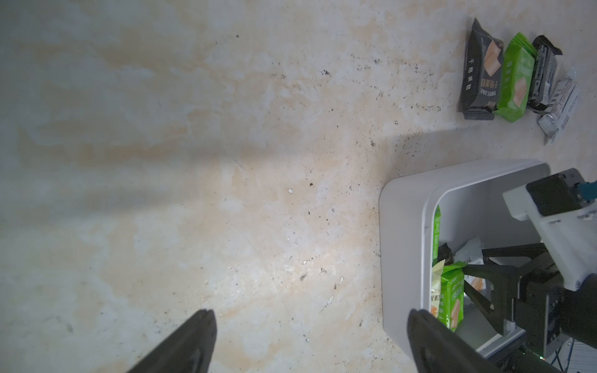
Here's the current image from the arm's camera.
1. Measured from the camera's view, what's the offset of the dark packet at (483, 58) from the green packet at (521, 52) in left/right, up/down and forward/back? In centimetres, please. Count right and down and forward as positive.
[-6.2, +2.0, -2.2]
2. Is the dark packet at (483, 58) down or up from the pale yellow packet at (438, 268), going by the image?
up
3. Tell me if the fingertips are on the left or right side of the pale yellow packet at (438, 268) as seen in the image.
left
